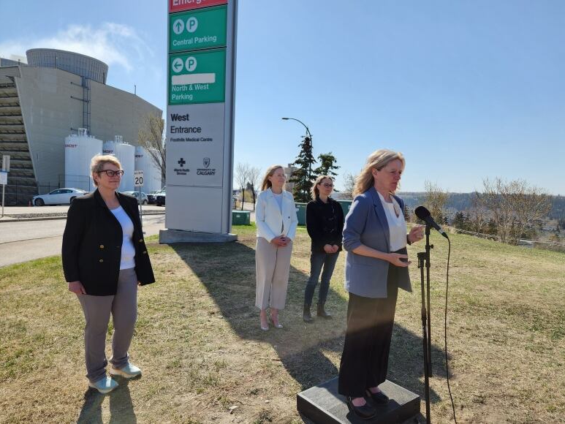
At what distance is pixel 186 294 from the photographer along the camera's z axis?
599 centimetres

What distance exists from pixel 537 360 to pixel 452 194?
4296 centimetres

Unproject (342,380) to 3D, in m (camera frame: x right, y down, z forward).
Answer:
(0.45, 1.26, 2.66)

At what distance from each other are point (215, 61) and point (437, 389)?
36.2 feet

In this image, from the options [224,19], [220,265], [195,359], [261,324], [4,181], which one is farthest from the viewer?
[4,181]

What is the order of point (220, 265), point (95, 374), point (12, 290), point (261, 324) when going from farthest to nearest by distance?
point (220, 265) > point (12, 290) > point (261, 324) > point (95, 374)

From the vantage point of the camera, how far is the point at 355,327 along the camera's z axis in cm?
259

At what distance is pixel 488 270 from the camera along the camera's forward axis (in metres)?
9.04

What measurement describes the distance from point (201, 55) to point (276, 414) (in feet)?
37.3

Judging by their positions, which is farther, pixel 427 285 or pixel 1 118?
pixel 1 118

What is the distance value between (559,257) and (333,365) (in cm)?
1250

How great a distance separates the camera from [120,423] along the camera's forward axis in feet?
8.76

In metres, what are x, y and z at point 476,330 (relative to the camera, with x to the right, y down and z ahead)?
(2.62, 1.60, 4.81)

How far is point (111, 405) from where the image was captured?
9.54ft

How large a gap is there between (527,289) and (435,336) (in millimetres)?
3957

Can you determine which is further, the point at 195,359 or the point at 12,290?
the point at 12,290

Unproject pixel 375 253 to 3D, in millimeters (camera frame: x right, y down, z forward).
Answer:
(643, 287, 2468)

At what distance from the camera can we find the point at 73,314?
4925 mm

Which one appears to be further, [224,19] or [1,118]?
[1,118]

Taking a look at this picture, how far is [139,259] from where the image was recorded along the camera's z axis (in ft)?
10.6

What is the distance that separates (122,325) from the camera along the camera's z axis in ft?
10.4

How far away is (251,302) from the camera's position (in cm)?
569

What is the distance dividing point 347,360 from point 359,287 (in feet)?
1.87
